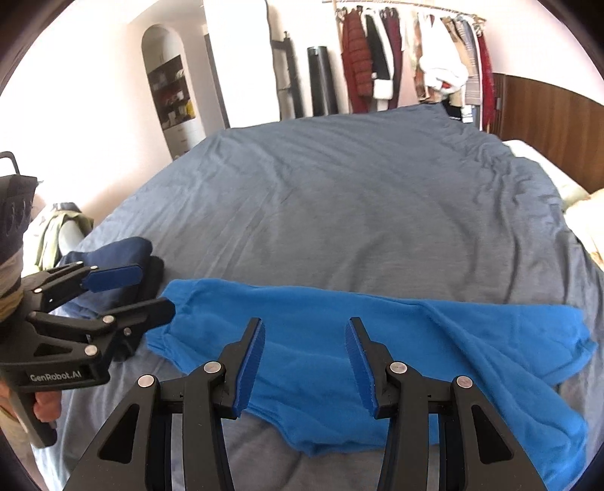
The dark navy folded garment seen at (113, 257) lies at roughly 29 cm from the camera.
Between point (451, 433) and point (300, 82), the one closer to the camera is point (451, 433).
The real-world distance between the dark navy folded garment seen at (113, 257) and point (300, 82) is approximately 175 cm.
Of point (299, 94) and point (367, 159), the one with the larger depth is point (299, 94).
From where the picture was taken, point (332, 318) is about 26 cm away.
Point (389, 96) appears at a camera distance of 97 cm.
